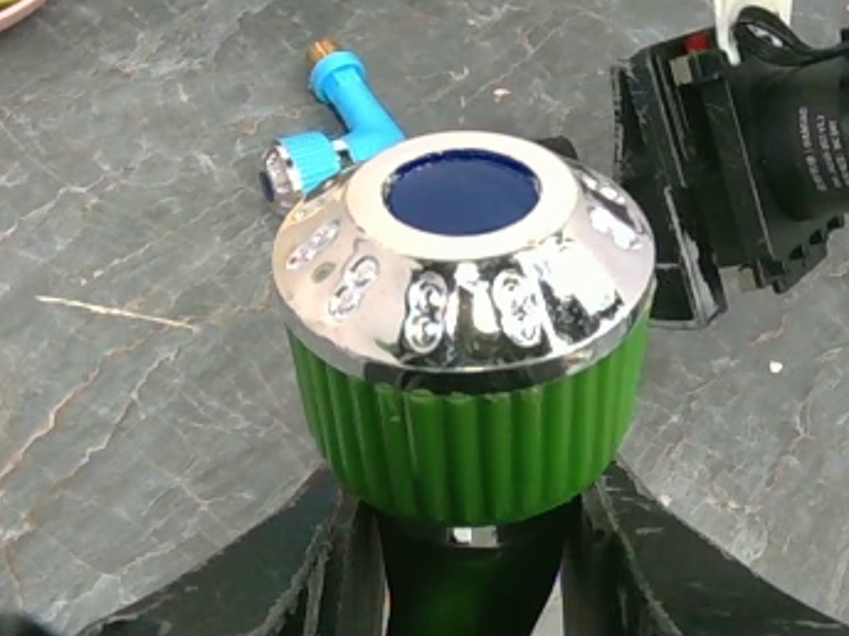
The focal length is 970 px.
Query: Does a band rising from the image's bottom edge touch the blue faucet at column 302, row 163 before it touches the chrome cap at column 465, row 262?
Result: no
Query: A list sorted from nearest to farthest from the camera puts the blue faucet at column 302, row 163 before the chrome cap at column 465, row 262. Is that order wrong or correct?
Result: wrong
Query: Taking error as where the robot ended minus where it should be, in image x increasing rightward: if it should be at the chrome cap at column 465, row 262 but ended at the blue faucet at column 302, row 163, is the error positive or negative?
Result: negative
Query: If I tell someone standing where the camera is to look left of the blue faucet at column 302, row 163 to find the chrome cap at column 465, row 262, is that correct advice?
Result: no
